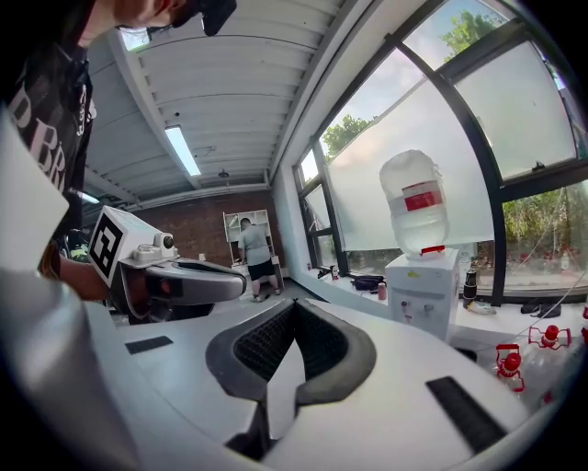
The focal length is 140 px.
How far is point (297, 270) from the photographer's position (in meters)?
2.864

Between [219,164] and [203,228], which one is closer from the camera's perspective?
[219,164]

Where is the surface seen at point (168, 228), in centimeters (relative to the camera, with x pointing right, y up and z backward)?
(-310.5, 9.3, -273.6)

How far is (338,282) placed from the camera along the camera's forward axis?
5.422 ft

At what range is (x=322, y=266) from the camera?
2.566 m

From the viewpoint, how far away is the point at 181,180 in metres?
2.566

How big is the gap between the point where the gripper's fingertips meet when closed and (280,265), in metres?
3.504

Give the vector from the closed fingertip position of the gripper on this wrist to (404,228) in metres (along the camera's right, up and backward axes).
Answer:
(0.486, 0.069, -0.410)

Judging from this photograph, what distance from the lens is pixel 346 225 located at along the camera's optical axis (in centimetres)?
176.4

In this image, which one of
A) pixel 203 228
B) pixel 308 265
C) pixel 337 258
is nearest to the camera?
pixel 337 258

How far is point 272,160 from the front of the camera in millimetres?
2788

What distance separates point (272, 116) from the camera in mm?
1731

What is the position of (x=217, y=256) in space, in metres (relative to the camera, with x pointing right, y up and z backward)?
(-1.895, -0.582, -3.123)

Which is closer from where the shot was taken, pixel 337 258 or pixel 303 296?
pixel 337 258

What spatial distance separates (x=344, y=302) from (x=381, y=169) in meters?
1.398

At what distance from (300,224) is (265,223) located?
1.042 metres

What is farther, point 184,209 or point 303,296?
point 184,209

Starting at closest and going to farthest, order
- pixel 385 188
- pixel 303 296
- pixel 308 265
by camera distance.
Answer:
pixel 385 188 → pixel 303 296 → pixel 308 265

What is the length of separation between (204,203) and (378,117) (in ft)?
12.127

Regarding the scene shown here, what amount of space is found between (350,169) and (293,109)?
1152mm

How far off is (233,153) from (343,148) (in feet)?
6.499

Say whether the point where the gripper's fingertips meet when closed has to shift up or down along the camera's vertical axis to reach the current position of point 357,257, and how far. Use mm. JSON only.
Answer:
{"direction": "down", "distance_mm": 265}

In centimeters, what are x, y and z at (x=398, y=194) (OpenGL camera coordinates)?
(44.7, 16.4, -51.2)

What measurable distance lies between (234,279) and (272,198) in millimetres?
3660

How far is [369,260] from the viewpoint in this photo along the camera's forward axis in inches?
59.30

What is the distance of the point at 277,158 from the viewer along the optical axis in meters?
2.599

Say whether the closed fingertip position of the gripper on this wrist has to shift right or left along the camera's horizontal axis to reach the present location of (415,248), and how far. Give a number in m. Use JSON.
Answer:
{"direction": "right", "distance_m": 0.535}
